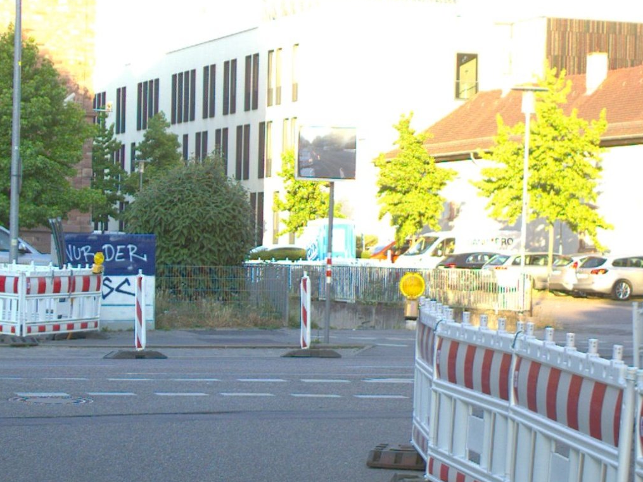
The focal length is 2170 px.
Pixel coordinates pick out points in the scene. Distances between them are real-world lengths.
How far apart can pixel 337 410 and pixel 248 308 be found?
19465 mm

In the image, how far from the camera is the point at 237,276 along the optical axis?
130ft

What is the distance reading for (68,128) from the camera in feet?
218

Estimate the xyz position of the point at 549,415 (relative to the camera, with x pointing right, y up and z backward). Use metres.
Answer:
(1.14, -0.87, -10.91)

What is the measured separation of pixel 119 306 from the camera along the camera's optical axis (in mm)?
34450

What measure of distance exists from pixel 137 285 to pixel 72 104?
30.4 meters

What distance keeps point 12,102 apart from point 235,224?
1394 inches

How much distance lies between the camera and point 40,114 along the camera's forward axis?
65.1 metres

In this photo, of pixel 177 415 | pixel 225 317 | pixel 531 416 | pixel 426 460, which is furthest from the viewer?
pixel 225 317

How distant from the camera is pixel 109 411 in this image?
1966 centimetres

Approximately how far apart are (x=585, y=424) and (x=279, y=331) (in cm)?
2783

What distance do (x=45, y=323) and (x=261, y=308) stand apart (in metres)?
7.71

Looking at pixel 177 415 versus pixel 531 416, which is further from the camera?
pixel 177 415

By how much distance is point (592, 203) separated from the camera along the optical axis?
75007 mm

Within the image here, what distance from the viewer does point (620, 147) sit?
7467 centimetres

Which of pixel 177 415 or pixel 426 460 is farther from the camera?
pixel 177 415

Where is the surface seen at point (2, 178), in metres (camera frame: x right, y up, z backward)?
(-9.67, 1.87, -65.48)

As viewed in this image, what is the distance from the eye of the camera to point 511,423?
11915mm

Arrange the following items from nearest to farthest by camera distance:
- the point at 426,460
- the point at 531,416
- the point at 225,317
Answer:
the point at 531,416, the point at 426,460, the point at 225,317

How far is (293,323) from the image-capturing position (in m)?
38.2

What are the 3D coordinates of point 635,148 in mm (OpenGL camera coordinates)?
(11450, 3359, -80132)

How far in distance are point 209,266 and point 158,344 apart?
841cm
